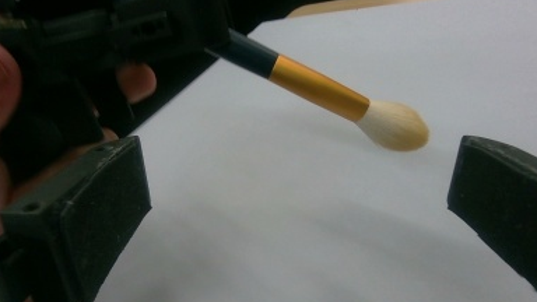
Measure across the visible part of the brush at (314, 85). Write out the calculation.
Physical size: about 9.8 cm
Opposite edges: (229, 43), (425, 141)
Size in pixels = sqrt((425 - 229)^2 + (141 - 43)^2) = 219 px
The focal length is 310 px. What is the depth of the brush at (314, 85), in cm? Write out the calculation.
Distance = focal length * physical size / size in pixels = 310 * 9.8 / 219 = 13.9 cm
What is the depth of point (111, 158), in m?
0.073
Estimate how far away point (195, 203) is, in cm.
29.2
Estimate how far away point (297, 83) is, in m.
0.130
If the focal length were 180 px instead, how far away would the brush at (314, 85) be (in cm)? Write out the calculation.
Distance = focal length * physical size / size in pixels = 180 * 9.8 / 219 = 8.1 cm
